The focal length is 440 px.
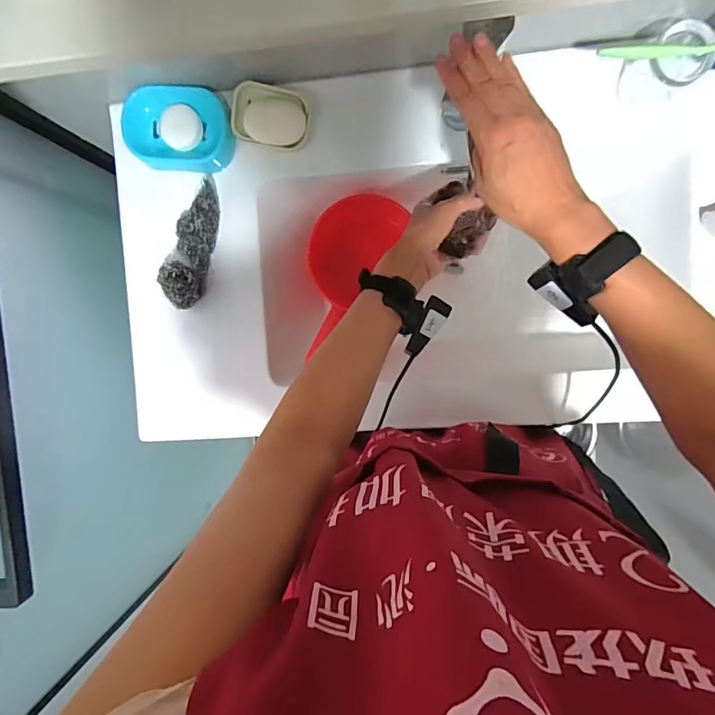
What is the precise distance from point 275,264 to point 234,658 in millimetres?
531

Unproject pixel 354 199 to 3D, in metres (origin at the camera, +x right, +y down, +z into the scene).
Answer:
(-0.005, -0.233, 0.650)

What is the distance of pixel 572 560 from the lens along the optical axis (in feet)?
0.822

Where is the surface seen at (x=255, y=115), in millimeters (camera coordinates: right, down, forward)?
(-142, -336, 612)

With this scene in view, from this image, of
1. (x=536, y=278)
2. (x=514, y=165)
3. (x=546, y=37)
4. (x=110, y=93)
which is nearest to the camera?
(x=514, y=165)

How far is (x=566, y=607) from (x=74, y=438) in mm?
643

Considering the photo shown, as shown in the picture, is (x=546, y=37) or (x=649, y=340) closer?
(x=649, y=340)

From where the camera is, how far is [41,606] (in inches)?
23.05

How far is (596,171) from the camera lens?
2.022 ft

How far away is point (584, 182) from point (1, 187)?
2.578ft

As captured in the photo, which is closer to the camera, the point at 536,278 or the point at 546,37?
the point at 536,278

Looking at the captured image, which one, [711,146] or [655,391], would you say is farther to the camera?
[711,146]

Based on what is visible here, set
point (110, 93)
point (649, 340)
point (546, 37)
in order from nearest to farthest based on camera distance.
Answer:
1. point (649, 340)
2. point (546, 37)
3. point (110, 93)

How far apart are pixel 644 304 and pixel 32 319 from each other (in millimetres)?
687

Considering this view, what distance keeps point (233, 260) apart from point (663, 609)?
62.9 cm

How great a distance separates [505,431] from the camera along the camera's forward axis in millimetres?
585

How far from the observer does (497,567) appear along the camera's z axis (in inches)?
9.55

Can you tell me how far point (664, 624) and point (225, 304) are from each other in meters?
0.627

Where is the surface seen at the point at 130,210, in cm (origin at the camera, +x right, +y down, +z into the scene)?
(-34.0, -22.0, 65.9)

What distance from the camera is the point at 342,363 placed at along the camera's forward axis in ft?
1.388

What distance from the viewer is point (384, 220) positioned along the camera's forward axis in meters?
0.654

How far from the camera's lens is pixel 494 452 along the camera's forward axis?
1.489 feet

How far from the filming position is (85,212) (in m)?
0.656
